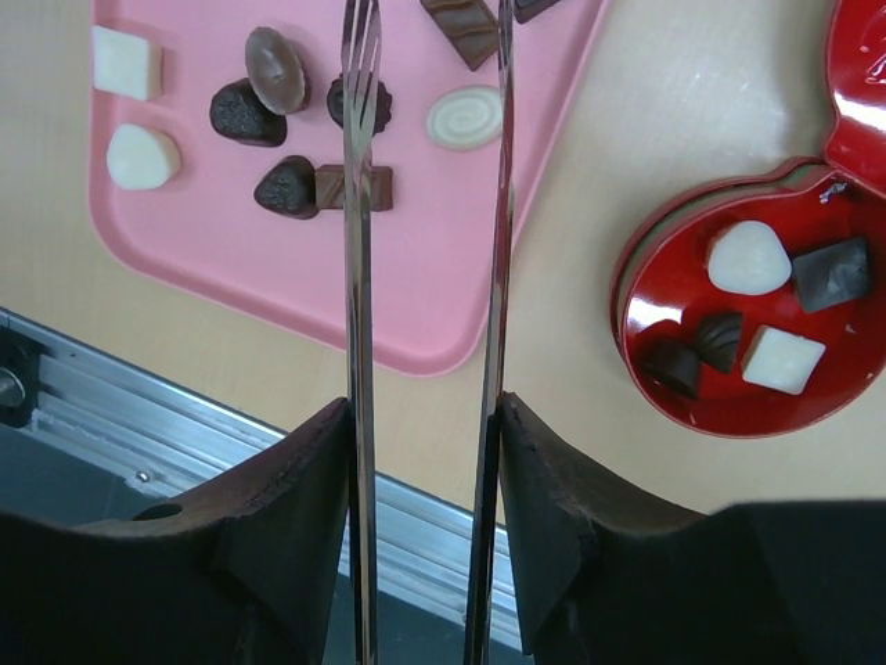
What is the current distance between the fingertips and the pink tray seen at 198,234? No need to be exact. Around 20 cm.
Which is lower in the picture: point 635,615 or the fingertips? Point 635,615.
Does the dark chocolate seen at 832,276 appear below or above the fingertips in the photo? Above.
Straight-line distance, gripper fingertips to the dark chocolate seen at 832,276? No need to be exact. Around 19 cm.
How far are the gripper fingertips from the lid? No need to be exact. Around 20 cm.
